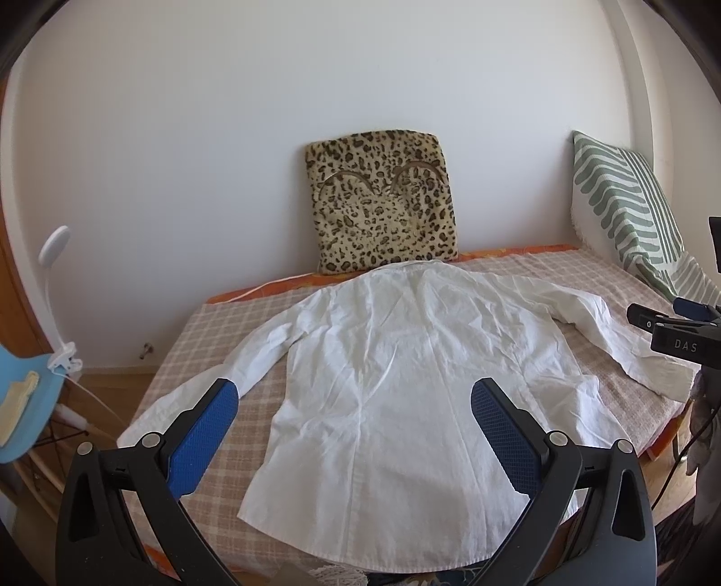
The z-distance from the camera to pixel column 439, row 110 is 23.7 in.
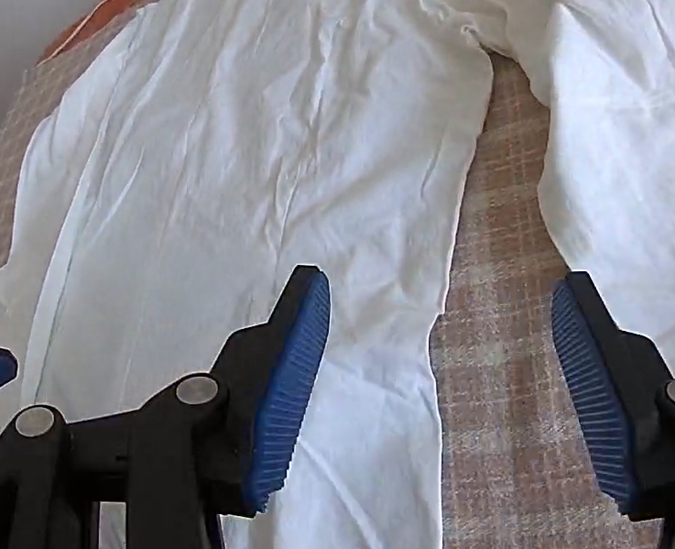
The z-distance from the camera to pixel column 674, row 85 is 8.9 in.
